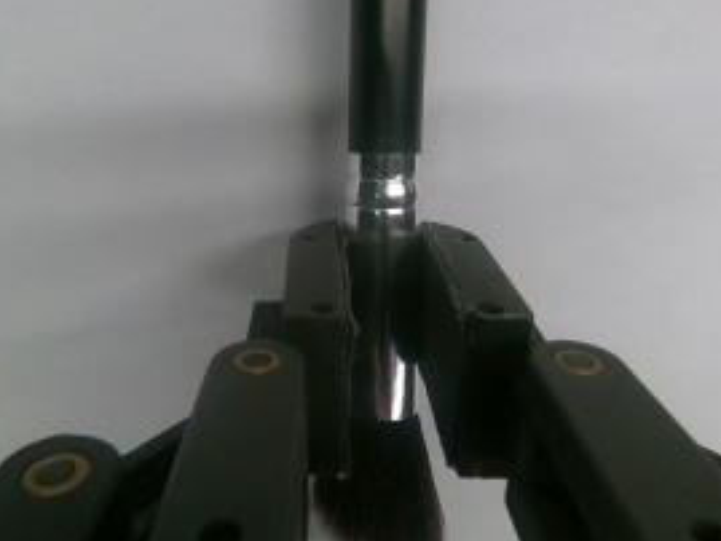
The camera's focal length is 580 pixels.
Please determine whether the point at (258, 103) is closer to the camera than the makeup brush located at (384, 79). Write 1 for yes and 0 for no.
0
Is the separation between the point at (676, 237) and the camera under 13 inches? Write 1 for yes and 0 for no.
1
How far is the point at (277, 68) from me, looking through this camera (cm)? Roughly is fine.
about 11 centimetres
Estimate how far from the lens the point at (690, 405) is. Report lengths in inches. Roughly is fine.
about 6 inches
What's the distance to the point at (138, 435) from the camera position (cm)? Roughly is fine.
about 12 centimetres
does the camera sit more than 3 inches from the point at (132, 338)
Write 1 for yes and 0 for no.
1
